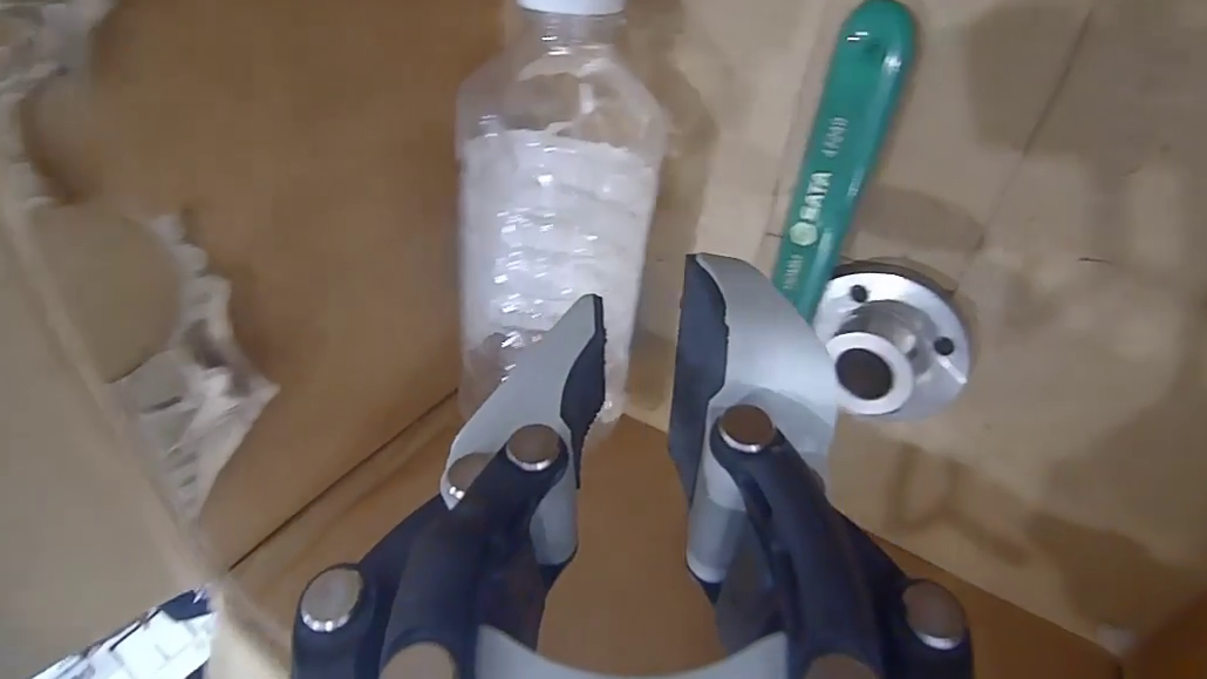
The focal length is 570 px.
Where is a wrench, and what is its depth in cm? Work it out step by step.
Position in the image: (841, 163)
Opposite edges: (806, 145), (875, 167)
Apparent span = sqrt((875 - 806)^2 + (167 - 145)^2) = 72 px
Actual span ≈ 2.0 cm
Distance = focal length * actual span / apparent span = 570 * 2.0 / 72 = 15.8 cm
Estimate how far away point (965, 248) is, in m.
0.160
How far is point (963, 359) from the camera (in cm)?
16.5
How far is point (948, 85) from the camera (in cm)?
14.3
